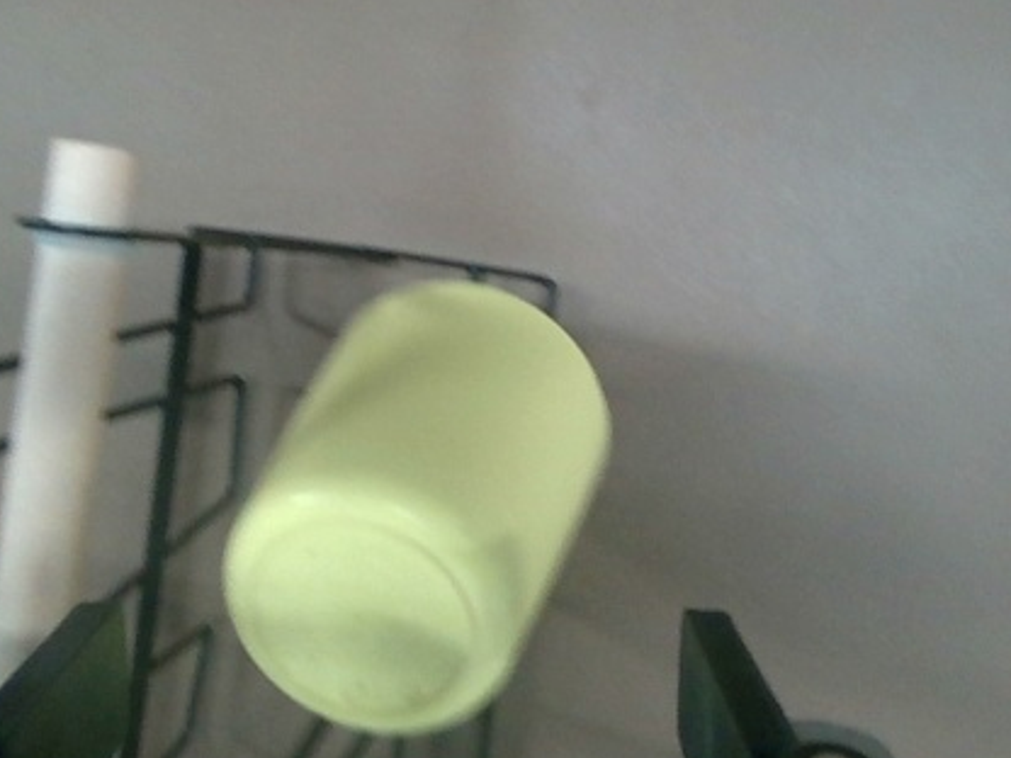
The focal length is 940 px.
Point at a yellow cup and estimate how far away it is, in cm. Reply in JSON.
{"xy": [419, 504], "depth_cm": 15.3}
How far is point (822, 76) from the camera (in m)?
0.298
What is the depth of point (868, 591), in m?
0.296
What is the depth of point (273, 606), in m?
0.161
